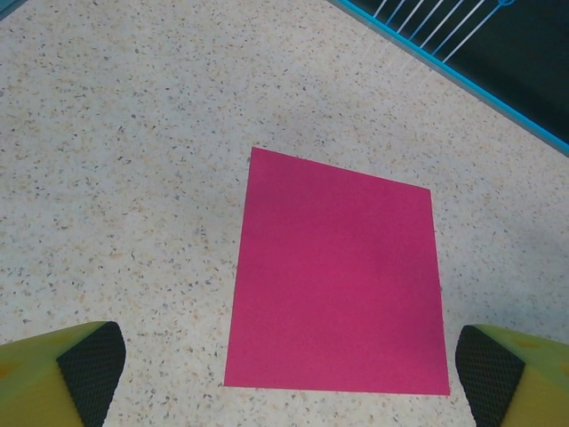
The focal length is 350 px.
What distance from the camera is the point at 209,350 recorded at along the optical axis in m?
0.24

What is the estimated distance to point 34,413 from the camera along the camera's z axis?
6.4 centimetres

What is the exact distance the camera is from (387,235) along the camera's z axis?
1.045 feet

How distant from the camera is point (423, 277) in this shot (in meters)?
0.32

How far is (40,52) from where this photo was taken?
0.890 ft

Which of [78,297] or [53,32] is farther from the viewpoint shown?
[53,32]

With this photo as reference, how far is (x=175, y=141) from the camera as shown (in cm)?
28.3

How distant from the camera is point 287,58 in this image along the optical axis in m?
0.35

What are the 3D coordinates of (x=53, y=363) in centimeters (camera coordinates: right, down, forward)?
(-4.6, 3.0, 6.8)

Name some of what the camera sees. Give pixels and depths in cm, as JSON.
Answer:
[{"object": "sheet", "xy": [338, 277], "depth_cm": 28.8}]

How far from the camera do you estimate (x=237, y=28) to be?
347mm

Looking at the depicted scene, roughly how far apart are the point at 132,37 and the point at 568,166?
0.54 meters

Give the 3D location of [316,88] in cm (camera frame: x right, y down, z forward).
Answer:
(3.3, -12.7, 35.4)

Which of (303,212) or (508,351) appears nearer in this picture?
(508,351)

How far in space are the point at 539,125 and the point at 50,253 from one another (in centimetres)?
58.2

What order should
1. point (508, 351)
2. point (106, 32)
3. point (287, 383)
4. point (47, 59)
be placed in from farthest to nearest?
point (106, 32), point (47, 59), point (287, 383), point (508, 351)

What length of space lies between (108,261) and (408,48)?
0.42 m

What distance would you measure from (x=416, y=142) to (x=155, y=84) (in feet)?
0.88
